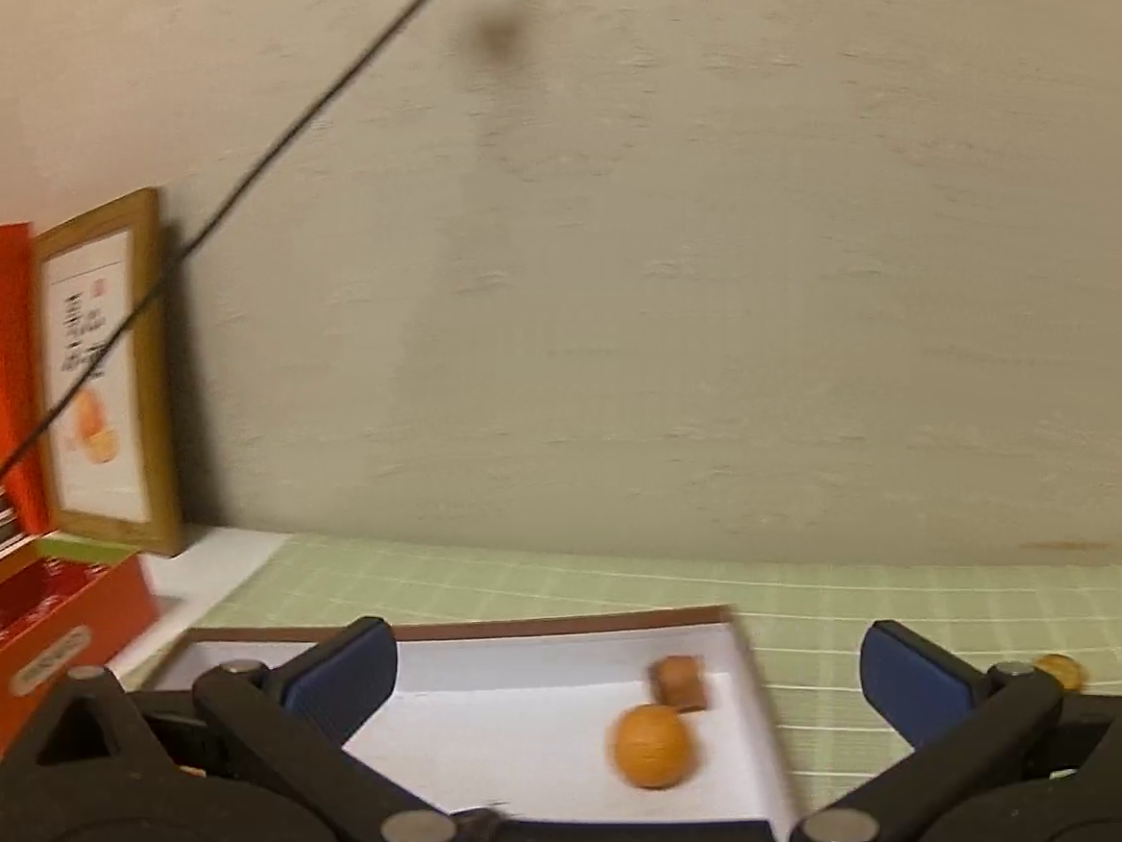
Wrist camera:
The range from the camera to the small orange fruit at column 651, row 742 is 305 millimetres.
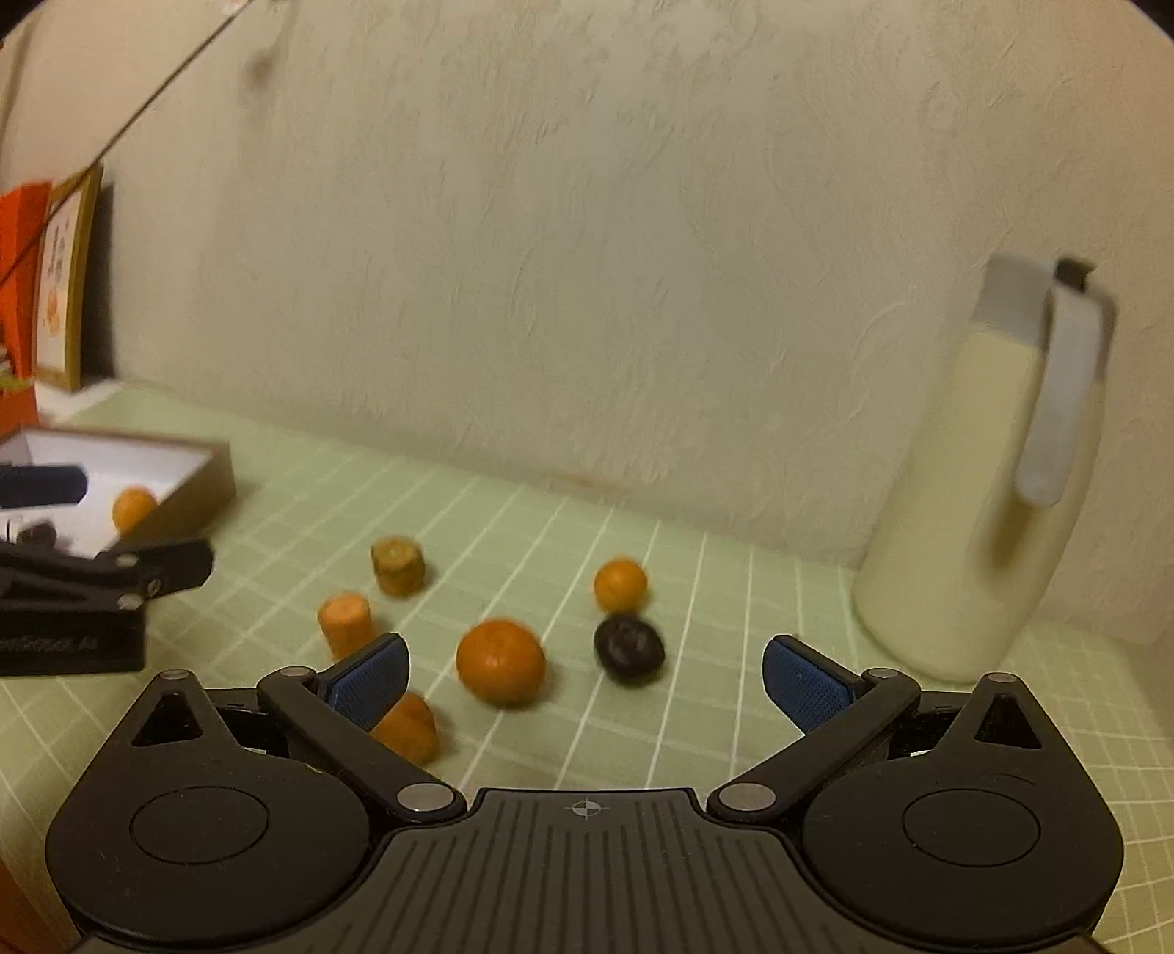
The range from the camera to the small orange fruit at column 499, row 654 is 248 millimetres.
